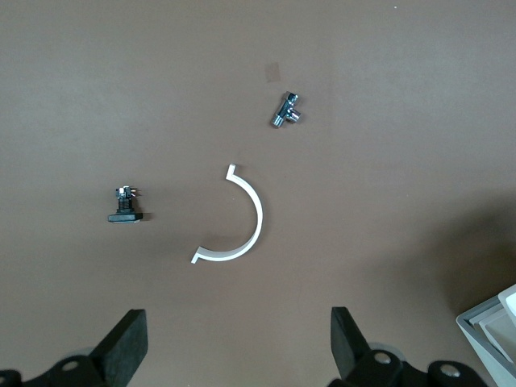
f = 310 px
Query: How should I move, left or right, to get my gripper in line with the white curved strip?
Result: Left
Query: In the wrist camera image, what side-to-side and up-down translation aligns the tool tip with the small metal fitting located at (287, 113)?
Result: 5.4 cm right, then 16.8 cm up
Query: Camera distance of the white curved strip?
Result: About 57.2 cm
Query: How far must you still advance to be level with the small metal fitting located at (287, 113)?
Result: About 36.6 cm
